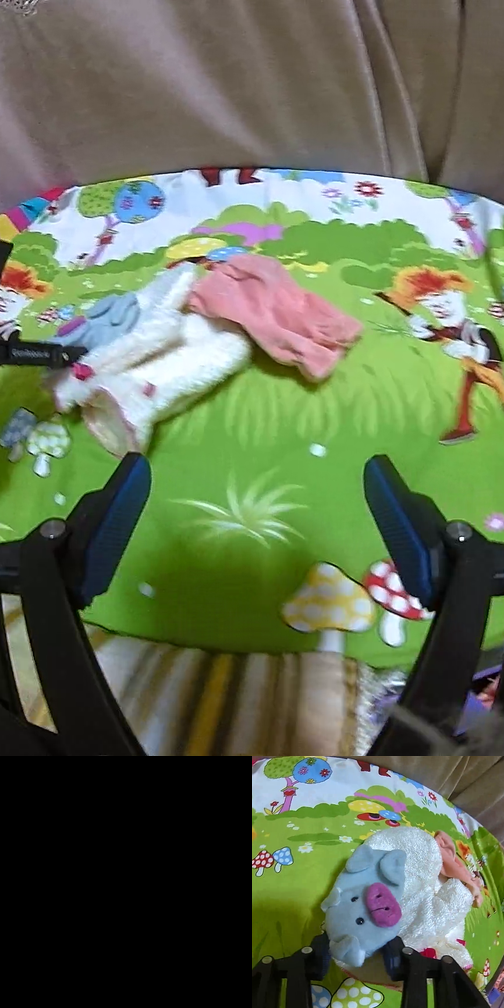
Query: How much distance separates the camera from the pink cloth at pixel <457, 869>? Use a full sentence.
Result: The pink cloth at pixel <457, 869> sits 18.7 cm from the camera.
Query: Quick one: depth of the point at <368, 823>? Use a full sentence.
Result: Judging by eye, the point at <368, 823> is 24.3 cm from the camera.
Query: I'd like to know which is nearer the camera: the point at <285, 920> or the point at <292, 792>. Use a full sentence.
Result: Out of the point at <285, 920> and the point at <292, 792>, closest to the camera is the point at <285, 920>.
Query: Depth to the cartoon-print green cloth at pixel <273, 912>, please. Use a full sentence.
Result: The depth at the cartoon-print green cloth at pixel <273, 912> is 11.6 cm.
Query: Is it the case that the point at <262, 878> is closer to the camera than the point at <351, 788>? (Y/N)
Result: Y.
